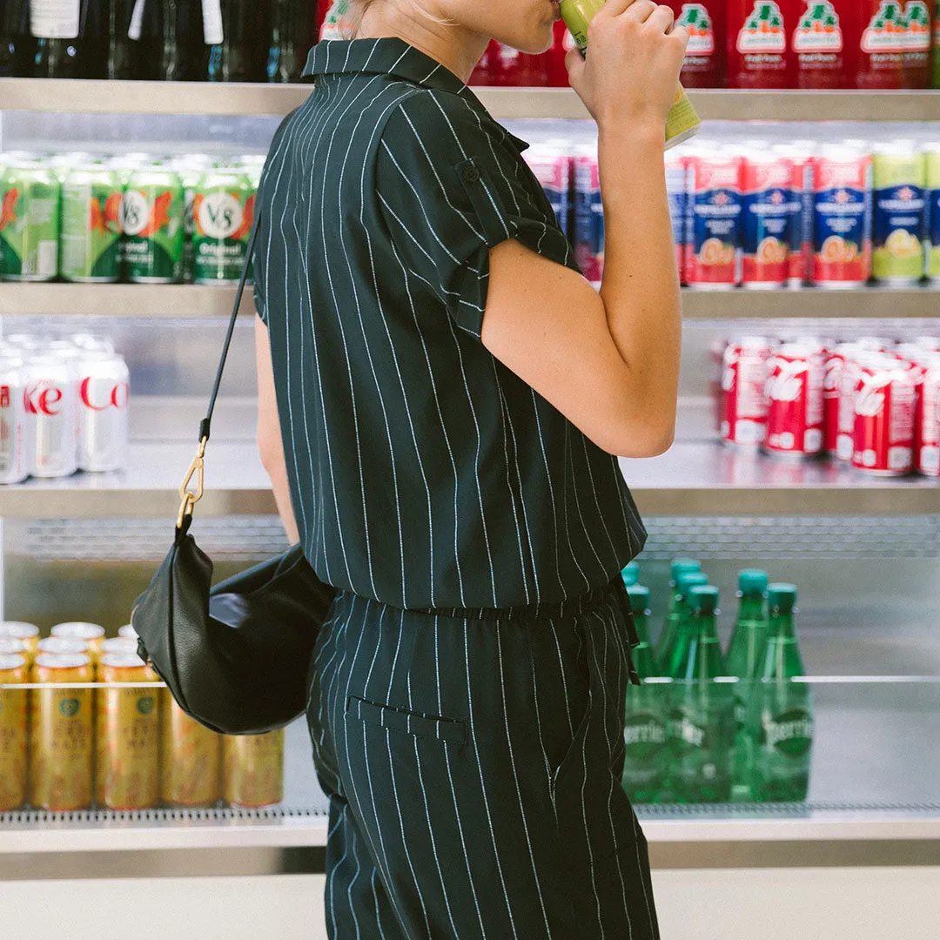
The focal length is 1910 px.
* **width of the yellow can at [61, 735] in scene:** 0.06m
* **max-extent winner the green label can at [900, 213] vs the bottle with green cap at [747, 673]:** The bottle with green cap
* **estimated width of the green label can at [900, 213]:** 0.05m
* **the red san pellegrino can at [714, 219] width estimate:** 0.06m
